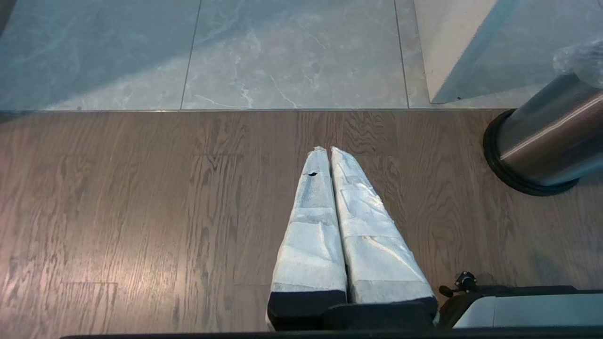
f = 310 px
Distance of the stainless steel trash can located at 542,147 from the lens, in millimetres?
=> 602 millimetres
